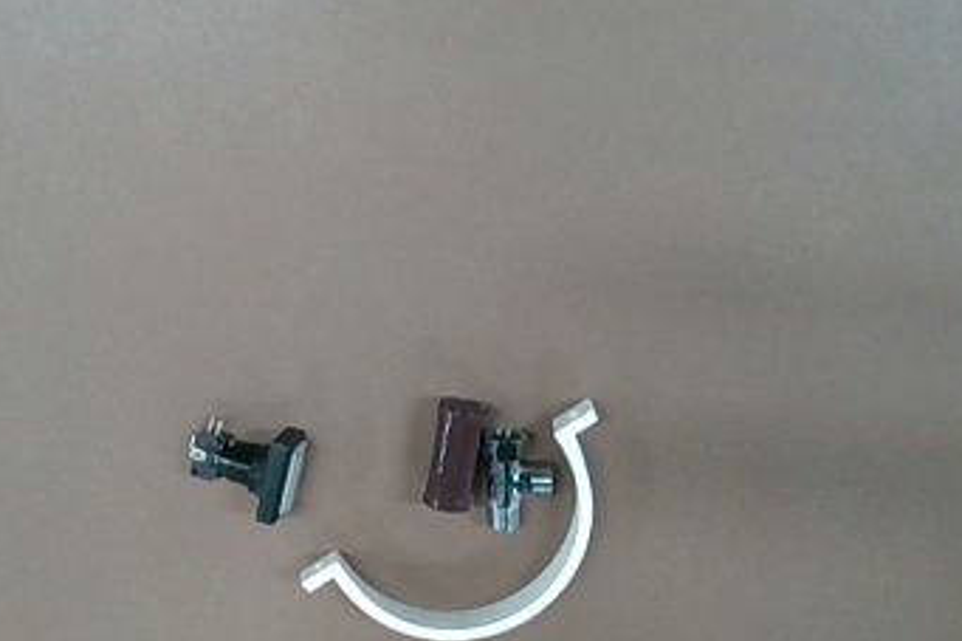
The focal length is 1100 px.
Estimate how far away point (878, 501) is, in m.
0.640
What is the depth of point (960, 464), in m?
0.633
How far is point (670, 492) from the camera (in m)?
0.644
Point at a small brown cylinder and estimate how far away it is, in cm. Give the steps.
Pixel: (464, 416)
Endpoints: (443, 512), (466, 398)
Size in the image = √((466 - 443)² + (512 - 398)²) = 116 px
True size ≈ 6.7 cm
Distance = focal length × true size / size in the image = 1100 × 6.7 / 116 = 63.5 cm
